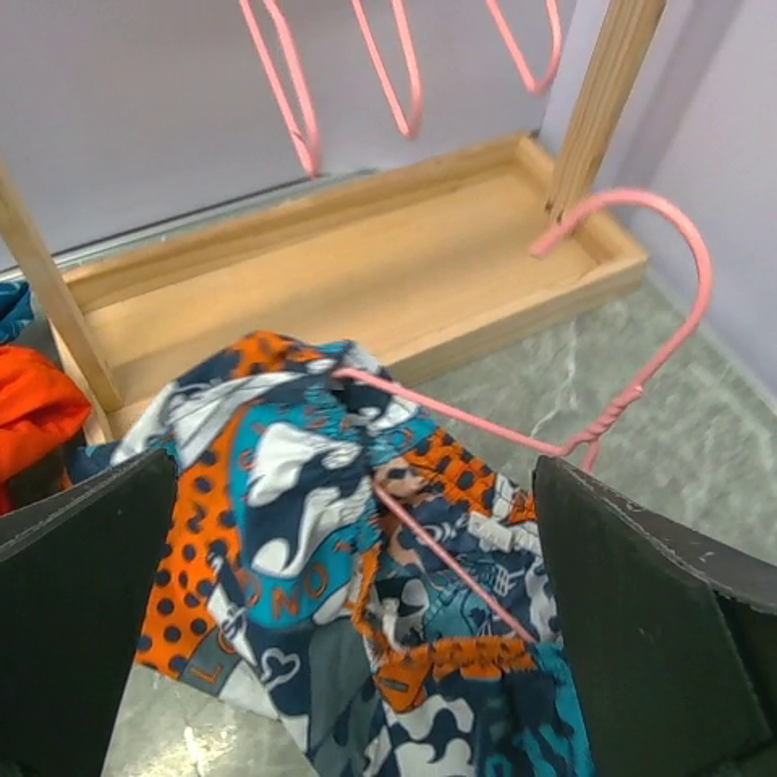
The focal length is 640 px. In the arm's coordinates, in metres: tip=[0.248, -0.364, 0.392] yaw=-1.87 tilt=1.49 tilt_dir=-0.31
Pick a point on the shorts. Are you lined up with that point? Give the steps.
Shorts: pixel (284, 501)
Going straight down, the gripper lands at: (333, 710)
Gap right in the image ~ -0.031 m
Gap up in the image ~ 0.068 m
Image right, in the arm's axes = (cos(yaw), sin(yaw)) = (cos(-1.87), sin(-1.87)) = (-0.295, -0.956)
Image up, in the arm's axes = (-sin(yaw), cos(yaw)) = (0.956, -0.295)
Move = gap right * image right + gap up * image up = -0.031 * (-0.295, -0.956) + 0.068 * (0.956, -0.295) = (0.074, 0.010) m
New position = tip + move = (0.248, -0.364) + (0.074, 0.010) = (0.322, -0.354) m
Distance to move = sqrt(0.074**2 + 0.010**2) = 0.075 m
Lined up (within 0.02 m)? 0.075 >= 0.02, so no
